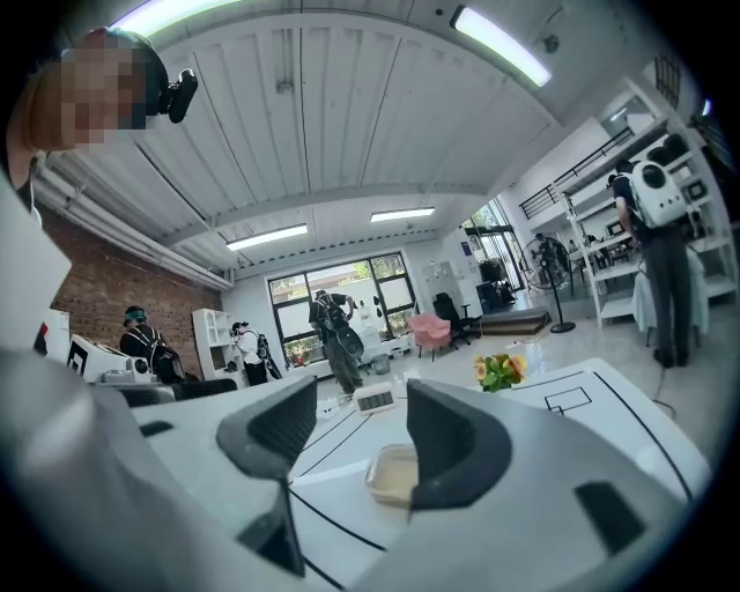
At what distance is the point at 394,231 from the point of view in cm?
404.9

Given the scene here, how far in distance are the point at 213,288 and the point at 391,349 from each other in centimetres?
413.6

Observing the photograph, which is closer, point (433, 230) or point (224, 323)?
point (224, 323)

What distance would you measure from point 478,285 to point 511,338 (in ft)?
6.449

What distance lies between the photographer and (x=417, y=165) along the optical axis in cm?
206.8

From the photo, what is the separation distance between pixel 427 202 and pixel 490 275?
2626 mm

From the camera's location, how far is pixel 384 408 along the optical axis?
48.2cm

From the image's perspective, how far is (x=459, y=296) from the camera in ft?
12.746

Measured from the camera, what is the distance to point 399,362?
3.317 metres

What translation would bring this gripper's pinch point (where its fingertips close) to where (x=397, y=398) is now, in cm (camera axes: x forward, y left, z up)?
(38.5, -11.2, -26.5)

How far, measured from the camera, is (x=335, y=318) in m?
2.450

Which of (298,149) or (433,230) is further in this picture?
(433,230)

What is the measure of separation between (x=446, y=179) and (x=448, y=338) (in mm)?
2765

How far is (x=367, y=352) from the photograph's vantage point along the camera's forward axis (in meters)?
3.366

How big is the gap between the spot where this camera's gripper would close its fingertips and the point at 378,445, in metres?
0.369

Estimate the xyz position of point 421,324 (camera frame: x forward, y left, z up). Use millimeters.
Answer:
(3217, -1111, -548)

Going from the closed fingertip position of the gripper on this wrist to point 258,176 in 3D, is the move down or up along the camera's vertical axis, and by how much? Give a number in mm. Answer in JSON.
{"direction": "up", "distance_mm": 1403}

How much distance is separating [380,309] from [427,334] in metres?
1.335

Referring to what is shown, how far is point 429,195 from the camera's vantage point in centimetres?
265.9

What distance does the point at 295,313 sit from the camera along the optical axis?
12.265 ft

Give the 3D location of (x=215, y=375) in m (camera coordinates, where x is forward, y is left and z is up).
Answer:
(2.289, 2.495, -1.349)

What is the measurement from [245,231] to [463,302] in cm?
465.9

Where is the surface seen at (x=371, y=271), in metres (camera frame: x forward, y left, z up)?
(4.094, -0.201, 0.579)

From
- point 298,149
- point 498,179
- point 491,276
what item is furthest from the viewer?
point 491,276

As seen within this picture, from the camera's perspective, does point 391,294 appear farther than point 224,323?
Yes

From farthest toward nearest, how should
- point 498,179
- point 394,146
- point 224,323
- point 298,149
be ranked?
point 224,323
point 498,179
point 394,146
point 298,149

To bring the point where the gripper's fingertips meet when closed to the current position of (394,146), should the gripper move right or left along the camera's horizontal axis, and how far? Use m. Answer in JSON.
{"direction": "right", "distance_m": 0.381}
